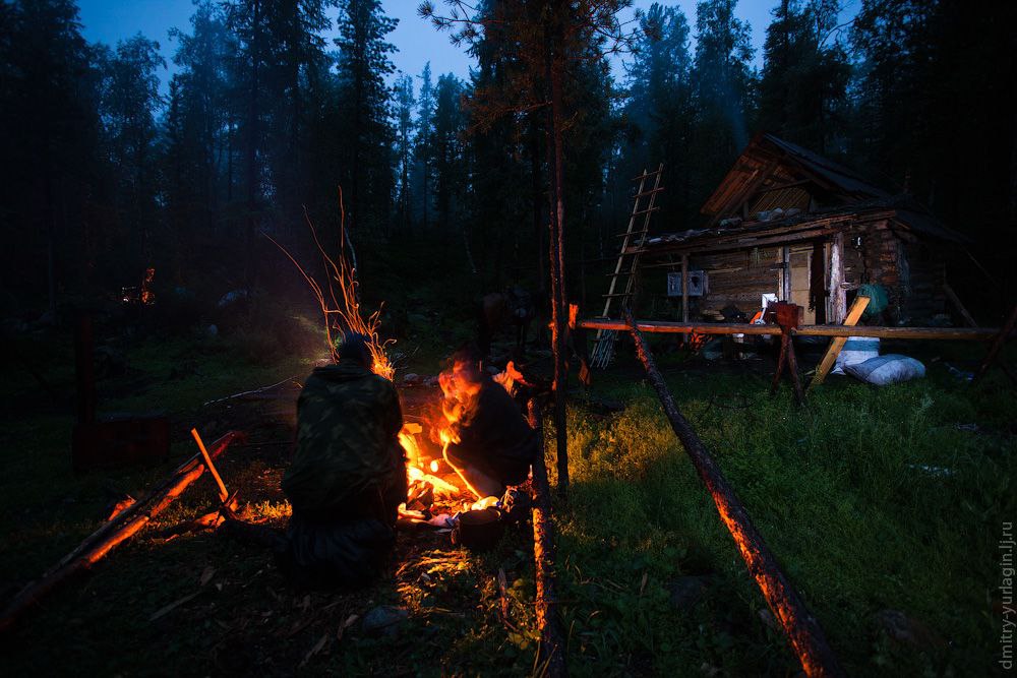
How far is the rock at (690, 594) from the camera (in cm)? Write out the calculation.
Endpoints: (669, 591), (707, 591)
Real size ~ 30.7 cm
Size in pixels = 707 - 669 = 38 px
Focal length ~ 410 px
Distance = focal length * real size / size in pixels = 410 * 30.7 / 38 = 331.2 cm
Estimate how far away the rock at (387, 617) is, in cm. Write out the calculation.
Endpoints: (362, 617), (407, 619)
Real size ~ 35.5 cm
Size in pixels = sqrt((407 - 362)**2 + (619 - 617)**2) = 45 px
Distance = focal length * real size / size in pixels = 410 * 35.5 / 45 = 323.4 cm
